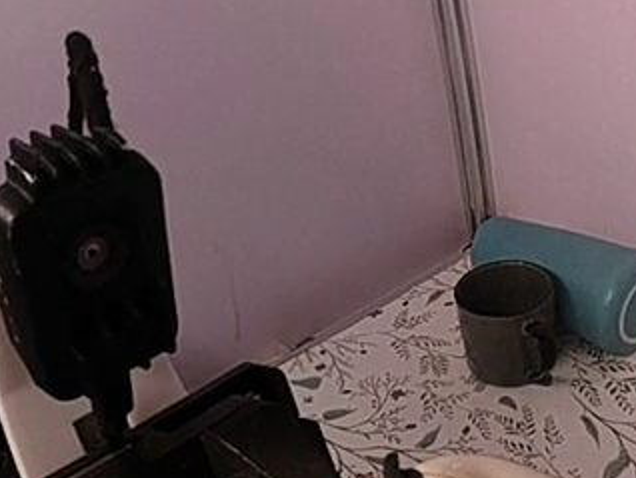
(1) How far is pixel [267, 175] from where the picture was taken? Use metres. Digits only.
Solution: 0.727
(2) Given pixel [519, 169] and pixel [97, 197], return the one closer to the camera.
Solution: pixel [97, 197]
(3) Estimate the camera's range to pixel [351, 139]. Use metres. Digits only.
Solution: 0.770
